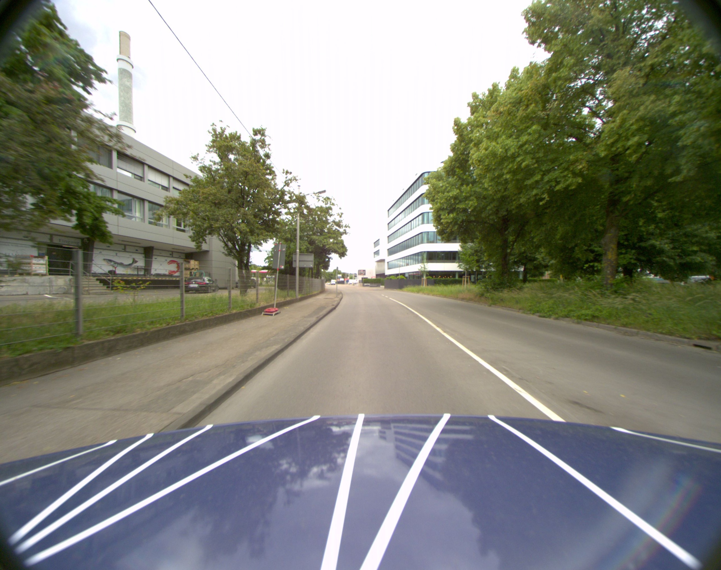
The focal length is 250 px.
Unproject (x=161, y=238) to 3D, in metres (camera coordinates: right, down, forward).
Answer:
(-18.46, -4.53, 23.30)

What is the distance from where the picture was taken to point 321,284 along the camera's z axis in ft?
109

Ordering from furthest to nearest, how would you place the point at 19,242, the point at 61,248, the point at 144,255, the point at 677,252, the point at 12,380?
the point at 144,255 → the point at 61,248 → the point at 677,252 → the point at 19,242 → the point at 12,380

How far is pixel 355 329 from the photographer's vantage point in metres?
9.83

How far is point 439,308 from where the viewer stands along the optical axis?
16766 mm

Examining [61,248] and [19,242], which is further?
[61,248]

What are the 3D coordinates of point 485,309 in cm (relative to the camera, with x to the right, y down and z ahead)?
(766, 136, 1564)

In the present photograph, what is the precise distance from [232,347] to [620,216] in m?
15.0

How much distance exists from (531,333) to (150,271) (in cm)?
3140

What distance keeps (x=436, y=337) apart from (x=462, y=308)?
9118mm

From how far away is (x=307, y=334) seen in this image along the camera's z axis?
895 centimetres

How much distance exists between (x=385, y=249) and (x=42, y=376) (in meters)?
76.6

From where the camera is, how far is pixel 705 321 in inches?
259

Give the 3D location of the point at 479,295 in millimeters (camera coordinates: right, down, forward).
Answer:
(8639, 586, 18587)

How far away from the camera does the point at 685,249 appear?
49.2ft

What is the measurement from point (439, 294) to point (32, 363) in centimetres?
2572

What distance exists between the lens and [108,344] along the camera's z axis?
491 centimetres

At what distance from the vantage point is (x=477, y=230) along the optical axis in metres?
20.7

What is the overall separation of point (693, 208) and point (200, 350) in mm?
17501

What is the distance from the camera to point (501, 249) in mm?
17846

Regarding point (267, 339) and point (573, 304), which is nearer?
point (267, 339)

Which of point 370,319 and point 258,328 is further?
point 370,319

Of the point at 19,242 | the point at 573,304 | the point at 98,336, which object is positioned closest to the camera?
the point at 19,242
